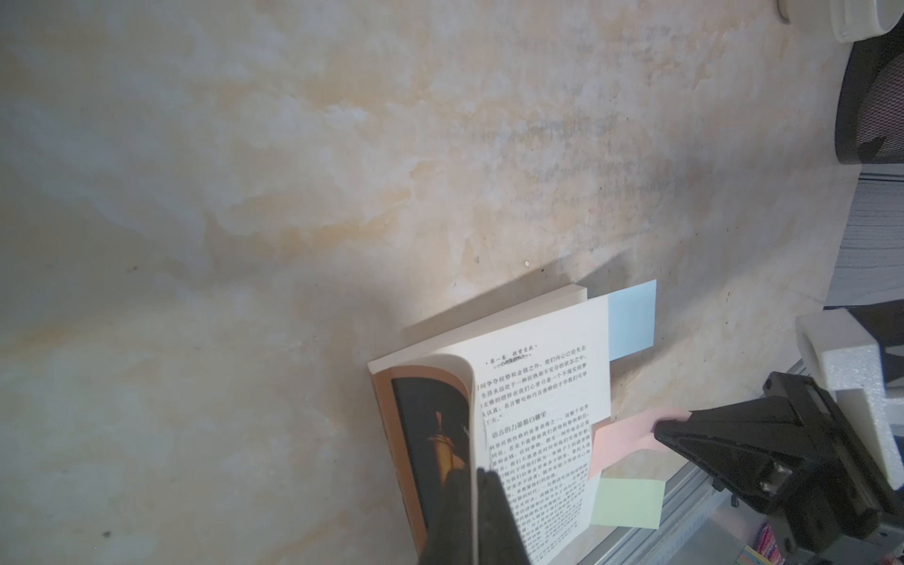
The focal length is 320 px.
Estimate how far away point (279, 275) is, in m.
0.13
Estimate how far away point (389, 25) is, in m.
0.13
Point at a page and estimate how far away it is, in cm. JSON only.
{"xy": [541, 361], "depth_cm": 18.9}
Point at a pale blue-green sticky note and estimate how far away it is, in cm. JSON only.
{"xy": [629, 499], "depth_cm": 26.5}
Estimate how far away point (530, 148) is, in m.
0.18
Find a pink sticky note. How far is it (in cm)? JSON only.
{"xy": [626, 436], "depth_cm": 22.9}
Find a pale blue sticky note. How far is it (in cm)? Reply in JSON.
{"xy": [632, 302], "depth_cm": 24.6}
